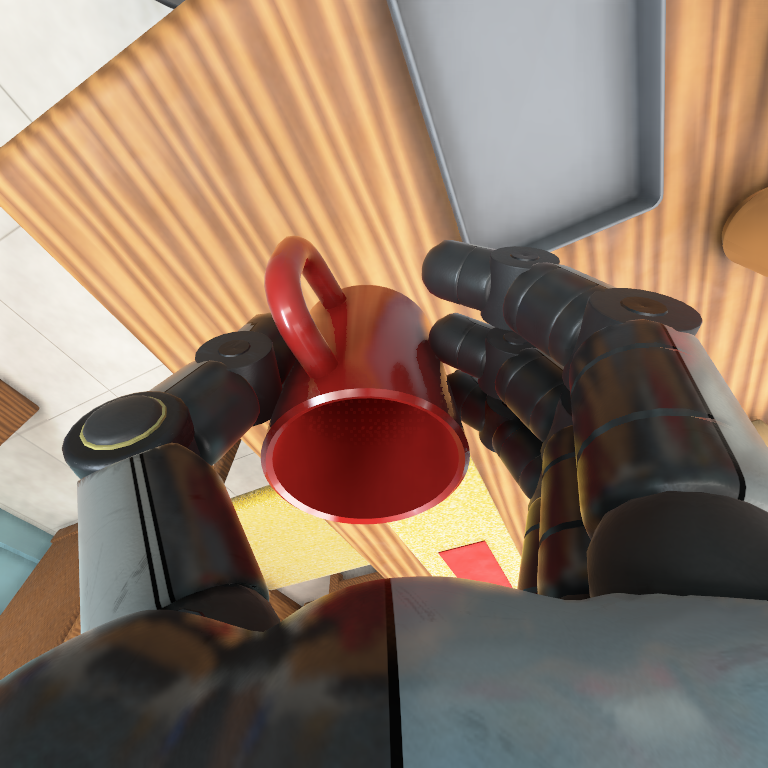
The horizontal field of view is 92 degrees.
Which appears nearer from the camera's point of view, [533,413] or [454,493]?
[533,413]

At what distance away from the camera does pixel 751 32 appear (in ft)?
0.773

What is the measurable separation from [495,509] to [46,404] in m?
1.634

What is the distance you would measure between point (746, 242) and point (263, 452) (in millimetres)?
380

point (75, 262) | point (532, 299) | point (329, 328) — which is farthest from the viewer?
point (75, 262)

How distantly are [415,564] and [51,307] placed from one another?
129.9 centimetres

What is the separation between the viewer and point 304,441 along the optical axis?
0.552ft

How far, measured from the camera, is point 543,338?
10.2 cm

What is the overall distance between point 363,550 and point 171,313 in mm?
467

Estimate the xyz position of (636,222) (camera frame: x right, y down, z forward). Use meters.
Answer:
(0.209, -0.134, 0.305)

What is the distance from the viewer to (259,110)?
0.255 m

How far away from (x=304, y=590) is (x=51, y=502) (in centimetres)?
142.5

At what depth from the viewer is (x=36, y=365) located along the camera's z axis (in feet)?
4.117

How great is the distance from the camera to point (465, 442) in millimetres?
128

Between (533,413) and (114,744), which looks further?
(533,413)

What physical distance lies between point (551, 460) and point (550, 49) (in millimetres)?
280

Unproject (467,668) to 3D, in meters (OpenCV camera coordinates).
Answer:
(0.006, 0.020, 0.026)

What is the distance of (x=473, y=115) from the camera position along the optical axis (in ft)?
0.841

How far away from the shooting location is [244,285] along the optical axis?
1.085 ft

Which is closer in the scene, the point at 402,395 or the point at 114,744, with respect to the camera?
the point at 114,744

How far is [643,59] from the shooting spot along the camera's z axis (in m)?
0.233

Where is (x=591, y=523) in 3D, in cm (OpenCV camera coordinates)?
(3.2, 2.2, 5.7)

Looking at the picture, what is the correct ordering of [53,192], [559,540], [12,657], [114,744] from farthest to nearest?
1. [12,657]
2. [53,192]
3. [559,540]
4. [114,744]
